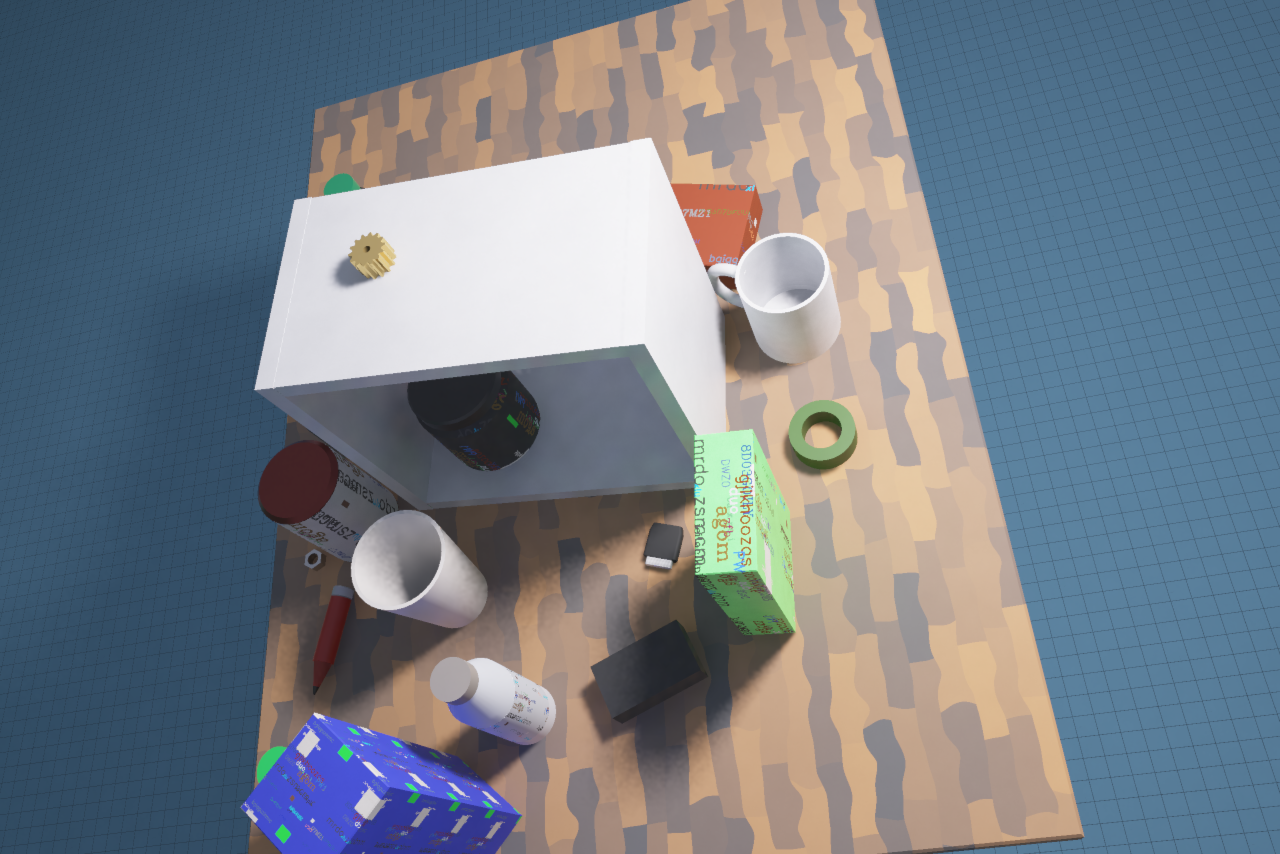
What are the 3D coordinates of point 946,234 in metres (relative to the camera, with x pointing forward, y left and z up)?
(1.851, -0.554, 0.348)

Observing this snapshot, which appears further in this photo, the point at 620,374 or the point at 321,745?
the point at 620,374

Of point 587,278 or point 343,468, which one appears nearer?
point 587,278

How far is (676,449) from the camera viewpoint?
2.794 ft

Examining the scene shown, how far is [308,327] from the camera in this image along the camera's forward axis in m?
0.716

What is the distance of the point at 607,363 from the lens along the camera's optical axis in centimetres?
90.7

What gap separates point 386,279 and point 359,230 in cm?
5.5

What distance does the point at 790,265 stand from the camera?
2.832ft

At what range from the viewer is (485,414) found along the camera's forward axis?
2.694 ft

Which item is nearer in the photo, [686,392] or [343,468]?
[686,392]

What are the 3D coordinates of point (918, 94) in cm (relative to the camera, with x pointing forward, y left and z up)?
(199.8, -54.4, 64.9)

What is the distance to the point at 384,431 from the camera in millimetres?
841

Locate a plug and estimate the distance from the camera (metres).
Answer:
(663, 545), 0.825 metres

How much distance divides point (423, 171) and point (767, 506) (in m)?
0.599

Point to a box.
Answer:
(375, 797)

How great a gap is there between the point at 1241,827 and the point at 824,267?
1.065 meters

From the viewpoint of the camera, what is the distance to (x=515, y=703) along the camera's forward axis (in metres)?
0.731

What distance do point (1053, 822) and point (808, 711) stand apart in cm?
17.5

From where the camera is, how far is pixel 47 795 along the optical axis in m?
1.896
